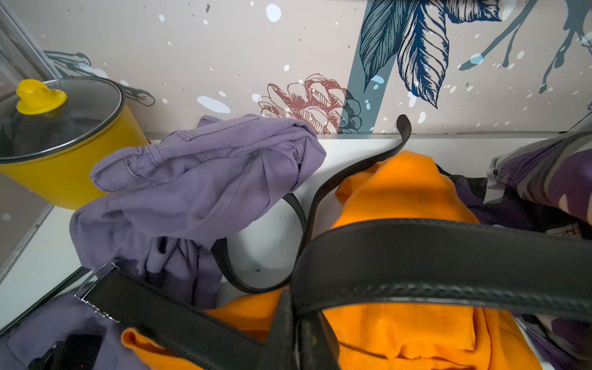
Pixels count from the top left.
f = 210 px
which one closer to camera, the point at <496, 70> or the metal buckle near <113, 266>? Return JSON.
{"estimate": "metal buckle near <113, 266>"}
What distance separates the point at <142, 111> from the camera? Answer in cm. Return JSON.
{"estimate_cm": 43.1}
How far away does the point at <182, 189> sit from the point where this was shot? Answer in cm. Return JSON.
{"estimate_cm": 24.5}
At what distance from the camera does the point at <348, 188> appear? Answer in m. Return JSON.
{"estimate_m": 0.361}
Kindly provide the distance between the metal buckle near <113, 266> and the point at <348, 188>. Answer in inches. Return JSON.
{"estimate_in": 13.0}
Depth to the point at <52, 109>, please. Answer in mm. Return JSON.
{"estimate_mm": 262}
